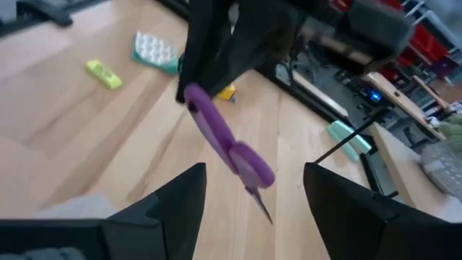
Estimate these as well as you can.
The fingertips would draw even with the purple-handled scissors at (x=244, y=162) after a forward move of 0.8in.
